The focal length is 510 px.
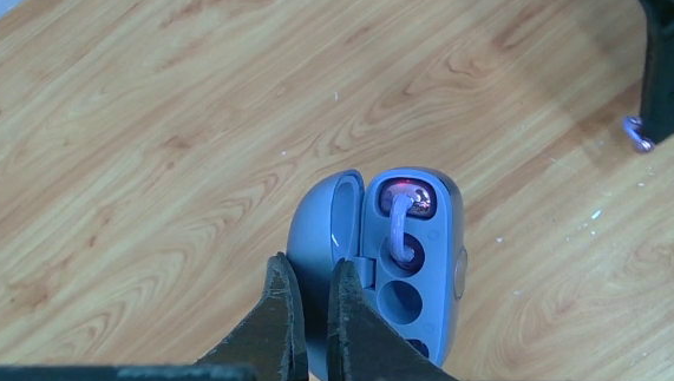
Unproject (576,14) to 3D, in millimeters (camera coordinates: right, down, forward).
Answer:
(188, -138, 409)

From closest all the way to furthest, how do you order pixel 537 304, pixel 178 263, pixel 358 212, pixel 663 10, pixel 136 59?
1. pixel 358 212
2. pixel 663 10
3. pixel 537 304
4. pixel 178 263
5. pixel 136 59

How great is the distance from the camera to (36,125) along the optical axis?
480mm

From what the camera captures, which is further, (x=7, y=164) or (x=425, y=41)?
(x=7, y=164)

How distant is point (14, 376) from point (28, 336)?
48.4 centimetres

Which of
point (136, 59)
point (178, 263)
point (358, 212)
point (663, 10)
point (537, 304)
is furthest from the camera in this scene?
point (136, 59)

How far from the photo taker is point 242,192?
1.398 feet

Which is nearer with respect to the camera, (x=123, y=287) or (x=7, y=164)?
(x=123, y=287)

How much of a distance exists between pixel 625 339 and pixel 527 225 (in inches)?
3.95

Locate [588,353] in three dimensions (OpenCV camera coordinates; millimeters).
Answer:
(174, 113, 353)

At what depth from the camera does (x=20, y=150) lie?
0.477 m

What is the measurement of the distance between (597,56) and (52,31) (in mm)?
495

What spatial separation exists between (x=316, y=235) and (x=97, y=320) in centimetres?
36.5

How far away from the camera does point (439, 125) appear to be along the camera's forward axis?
409 millimetres

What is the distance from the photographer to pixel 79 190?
0.455 metres

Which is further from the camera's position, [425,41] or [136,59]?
[136,59]

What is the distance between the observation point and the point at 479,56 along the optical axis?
41.6 cm

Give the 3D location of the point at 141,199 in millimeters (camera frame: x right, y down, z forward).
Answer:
(-172, 8, 442)

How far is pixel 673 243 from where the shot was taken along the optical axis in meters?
0.359

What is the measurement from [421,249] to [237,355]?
0.251 ft

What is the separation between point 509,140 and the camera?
15.60 inches

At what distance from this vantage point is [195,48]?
1.528 ft

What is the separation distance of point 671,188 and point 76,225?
1.573 ft
